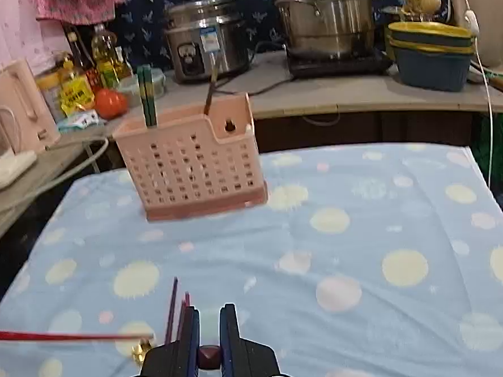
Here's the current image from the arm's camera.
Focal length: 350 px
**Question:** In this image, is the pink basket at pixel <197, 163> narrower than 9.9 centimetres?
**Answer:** no

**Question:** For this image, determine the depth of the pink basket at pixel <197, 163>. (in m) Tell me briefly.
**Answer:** The pink basket at pixel <197, 163> has a depth from the camera of 0.465 metres.

